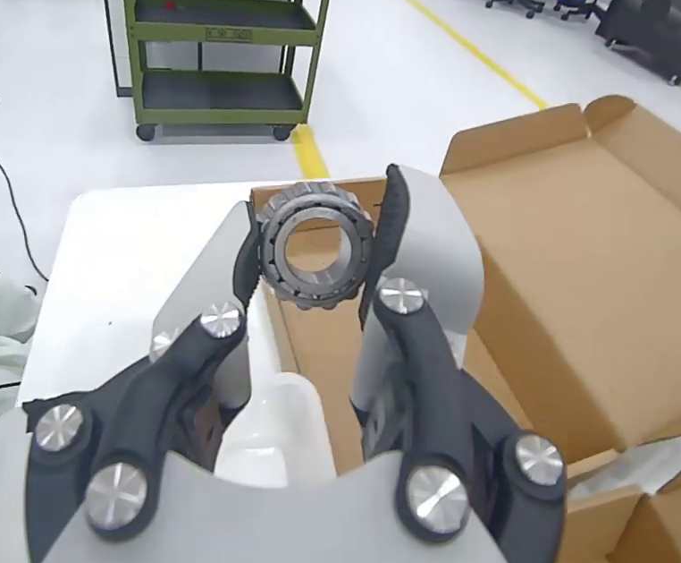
Work out whether the spot at pixel <49, 29> or the bearing located at <316, 200> is the more distant one.
spot at pixel <49, 29>
Ranking the spot at pixel <365, 35> and the spot at pixel <648, 424> by distance from the camera, which comes out farther?
spot at pixel <365, 35>
Determine whether the spot at pixel <634, 238> is located at a distance greater than 200 millimeters from the camera. Reply YES or NO.
YES
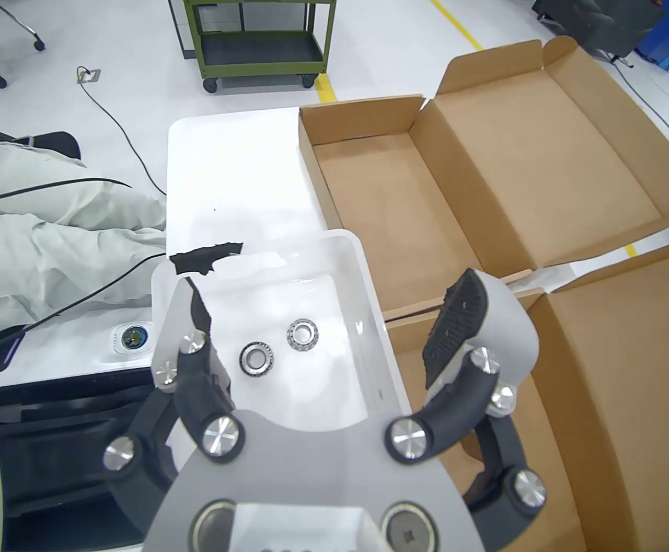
Work out whether the spot at pixel <372, 129> or the tray located at <350, 293> is the more distant one.
spot at pixel <372, 129>
Ranking the spot at pixel <293, 165> and the bearings located at <256, 359> by distance from the camera, which comes out farther?
spot at pixel <293, 165>
Determine whether the spot at pixel <102, 203> is located at a distance greater than 230 millimeters from the camera. Reply YES or NO.
YES
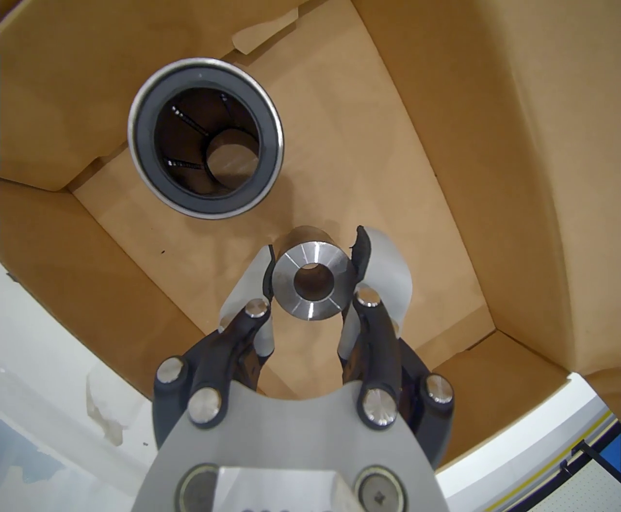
Work out whether the plain brown cardboard box located at <484, 145> or the spot at pixel <306, 83> is the more distant one.
spot at pixel <306, 83>
Ranking the silver metal bushing located at <313, 280> and the spot at pixel <447, 416> by distance from the camera, which comes out farther?
silver metal bushing located at <313, 280>
Determine whether the spot at pixel <305, 88> is located at a distance greater than 200 millimeters from the camera. Reply YES or NO.
NO
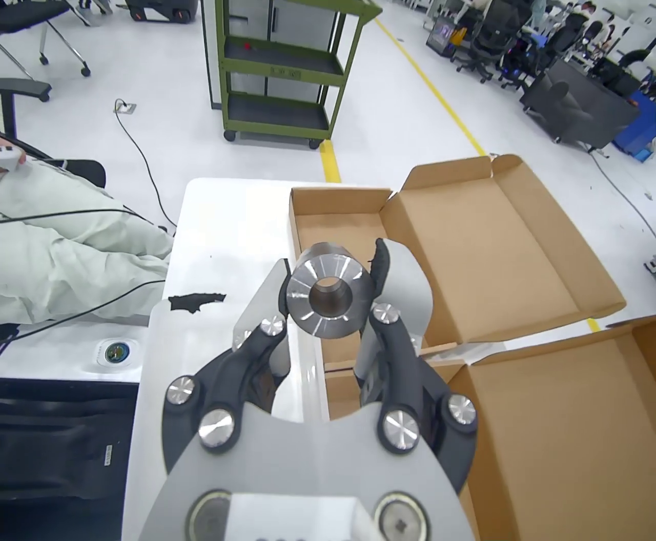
Work out whether the spot at pixel <163, 361> or the spot at pixel <89, 43> is the more distant one.
spot at pixel <89, 43>
Ranking the spot at pixel <542, 146> and the spot at pixel <346, 168> by distance from the camera, which comes out farther?
spot at pixel <542, 146>
Determine whether the spot at pixel <324, 64> is located at a distance greater than 3100 millimeters from the camera. Reply YES or NO.
NO
